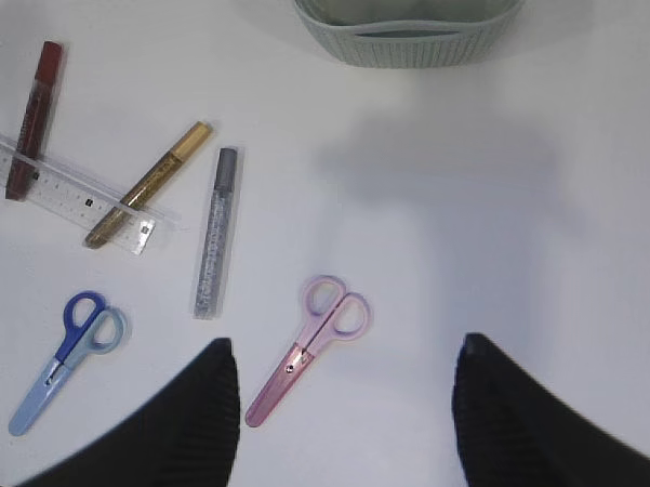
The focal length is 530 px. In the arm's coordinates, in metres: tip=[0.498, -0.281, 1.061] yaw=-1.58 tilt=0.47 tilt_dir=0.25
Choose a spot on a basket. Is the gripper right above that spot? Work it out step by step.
Basket: pixel (406, 27)
Where the gripper would land: (383, 281)
Gap right in the picture ~ 0.017 m
Gap up in the picture ~ 0.155 m
Picture right, in the arm's axes = (cos(yaw), sin(yaw)) = (cos(-1.58), sin(-1.58)) = (-0.009, -1.000)
Picture up, in the arm's axes = (-sin(yaw), cos(yaw)) = (1.000, -0.009)
Move = gap right * picture right + gap up * picture up = 0.017 * (-0.009, -1.000) + 0.155 * (1.000, -0.009) = (0.155, -0.018) m
Target = tip + move = (0.498, -0.281) + (0.155, -0.018) = (0.653, -0.299) m
Distance to move = sqrt(0.155**2 + (-0.018)**2) = 0.156 m
Lined up (within 0.02 m)? 0.156 >= 0.02, so no
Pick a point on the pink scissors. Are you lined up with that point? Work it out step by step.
Pink scissors: pixel (307, 363)
Where the gripper would land: (383, 281)
Gap right in the picture ~ -0.055 m
Gap up in the picture ~ -0.060 m
Picture right, in the arm's axes = (cos(yaw), sin(yaw)) = (cos(-1.58), sin(-1.58)) = (-0.009, -1.000)
Picture up, in the arm's axes = (-sin(yaw), cos(yaw)) = (1.000, -0.009)
Move = gap right * picture right + gap up * picture up = -0.055 * (-0.009, -1.000) + (-0.060) * (1.000, -0.009) = (-0.060, 0.056) m
Target = tip + move = (0.498, -0.281) + (-0.060, 0.056) = (0.438, -0.225) m
Distance to move = sqrt((-0.060)**2 + 0.056**2) = 0.082 m
Lined up (within 0.02 m)? 0.082 >= 0.02, so no
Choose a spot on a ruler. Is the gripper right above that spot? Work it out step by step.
Ruler: pixel (75, 196)
Where the gripper would land: (383, 281)
Gap right in the picture ~ -0.236 m
Gap up in the picture ~ 0.065 m
Picture right, in the arm's axes = (cos(yaw), sin(yaw)) = (cos(-1.58), sin(-1.58)) = (-0.009, -1.000)
Picture up, in the arm's axes = (-sin(yaw), cos(yaw)) = (1.000, -0.009)
Move = gap right * picture right + gap up * picture up = -0.236 * (-0.009, -1.000) + 0.065 * (1.000, -0.009) = (0.067, 0.235) m
Target = tip + move = (0.498, -0.281) + (0.067, 0.235) = (0.565, -0.046) m
Distance to move = sqrt(0.067**2 + 0.235**2) = 0.244 m
Lined up (within 0.02 m)? 0.244 >= 0.02, so no
